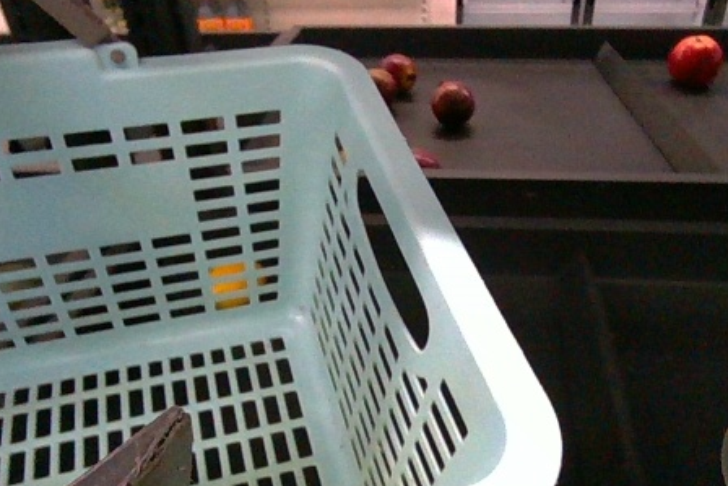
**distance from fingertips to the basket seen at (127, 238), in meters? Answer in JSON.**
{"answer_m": 0.343}

